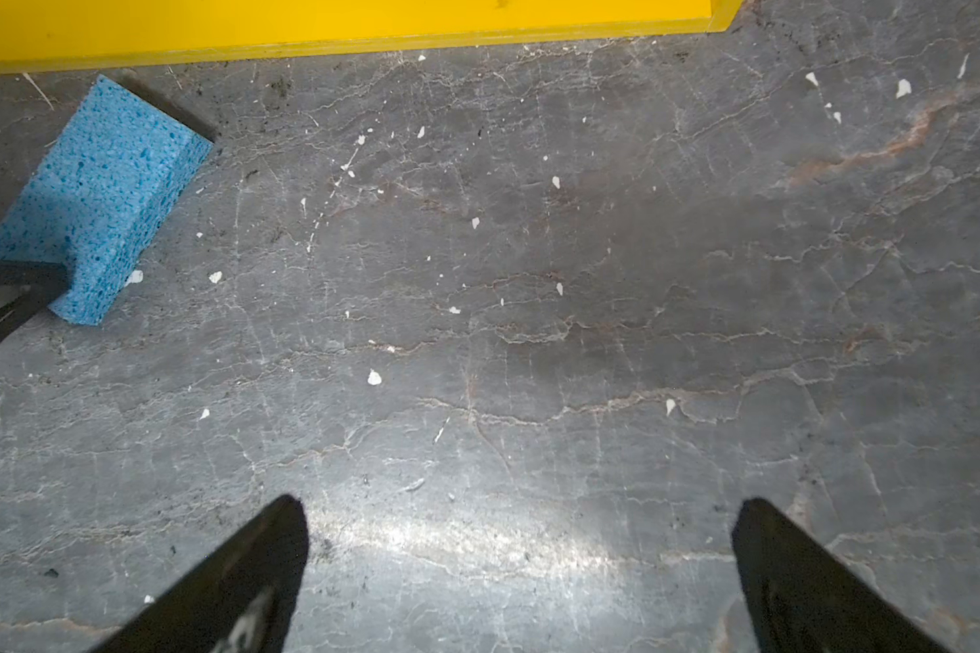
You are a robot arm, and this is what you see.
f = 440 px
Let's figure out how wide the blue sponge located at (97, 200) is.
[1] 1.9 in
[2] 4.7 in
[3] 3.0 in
3
